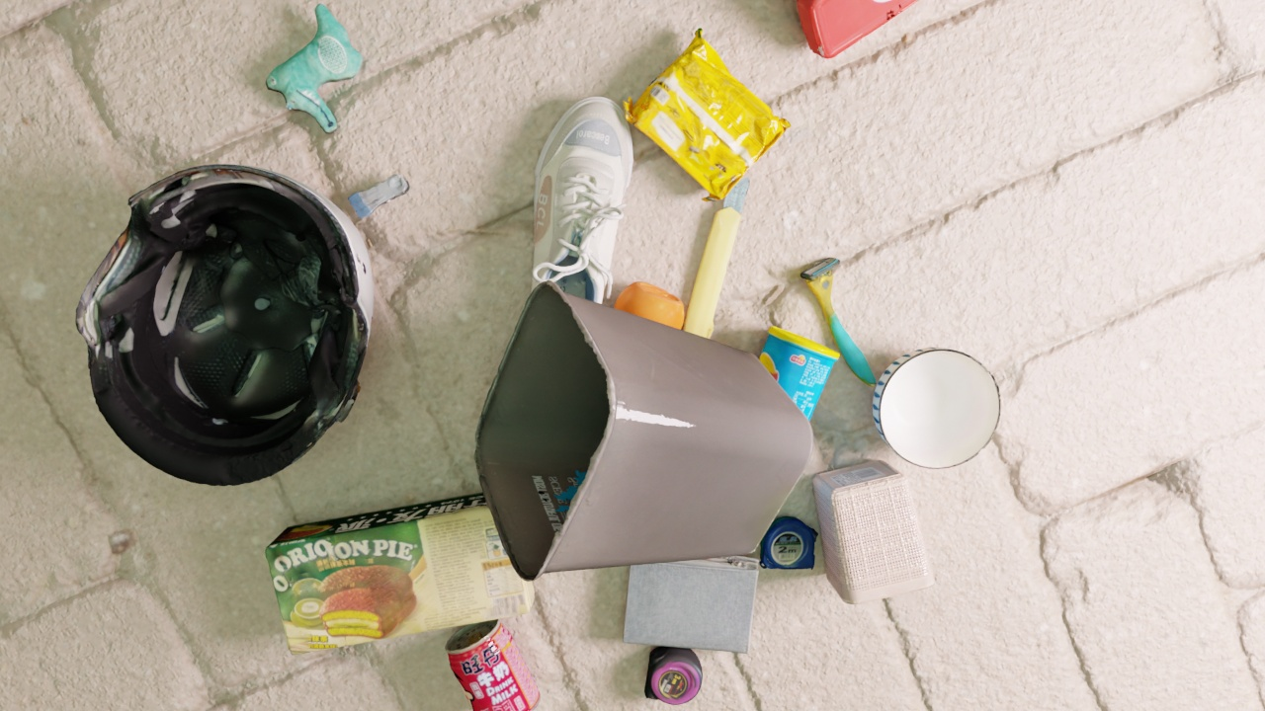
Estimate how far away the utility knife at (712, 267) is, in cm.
87.5
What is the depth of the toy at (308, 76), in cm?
83.1
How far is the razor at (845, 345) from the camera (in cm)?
88.4
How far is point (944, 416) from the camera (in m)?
0.85
